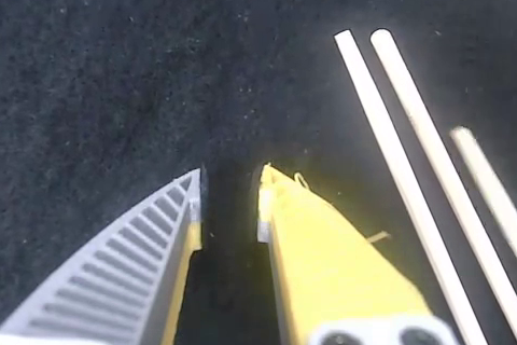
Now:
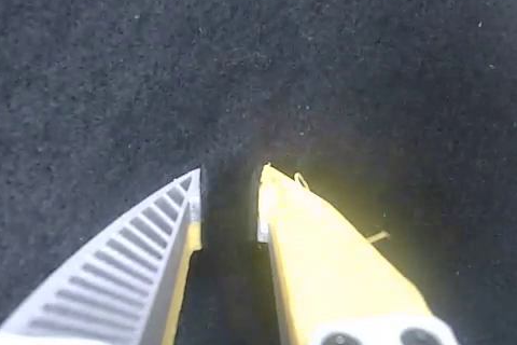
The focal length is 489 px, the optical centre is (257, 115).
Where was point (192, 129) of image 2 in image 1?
[131, 122]
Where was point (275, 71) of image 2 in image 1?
[213, 55]
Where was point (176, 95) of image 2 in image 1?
[111, 88]
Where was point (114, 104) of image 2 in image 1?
[47, 101]
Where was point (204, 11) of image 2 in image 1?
out of view
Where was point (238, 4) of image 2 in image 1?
out of view
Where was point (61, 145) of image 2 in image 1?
out of view
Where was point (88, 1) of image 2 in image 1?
out of view
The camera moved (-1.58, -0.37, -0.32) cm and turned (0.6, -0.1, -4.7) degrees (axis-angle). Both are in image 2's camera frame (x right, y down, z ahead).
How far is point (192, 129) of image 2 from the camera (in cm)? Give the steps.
Same point in image 1: (131, 122)
Lens distortion: small
Without the rotation = (131, 122) rotated by (-0.6, 0.1, 4.7) degrees = (132, 117)
Shift in x = 132 - 192 = -60 px
Pixels from centre = 132 - 257 = -125 px
Depth = (focal length × move right - pixels from centre × move ahead) / shift = (489 × (-1.58) - (-125) × (-0.32)) / (-60) = (-772.62 - 40) / (-60) = -812.62 / (-60) = 13.5 cm
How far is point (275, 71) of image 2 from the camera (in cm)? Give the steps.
Same point in image 1: (213, 55)
Lens distortion: small
Without the rotation = (213, 55) rotated by (-0.6, 0.1, 4.7) degrees = (219, 57)
Shift in x = 219 - 275 = -56 px
Pixels from centre = 219 - 257 = -38 px
Depth = (focal length × move right - pixels from centre × move ahead) / shift = (489 × (-1.58) - (-38) × (-0.32)) / (-56) = (-772.62 - 12.16) / (-56) = -784.78 / (-56) = 14.0 cm
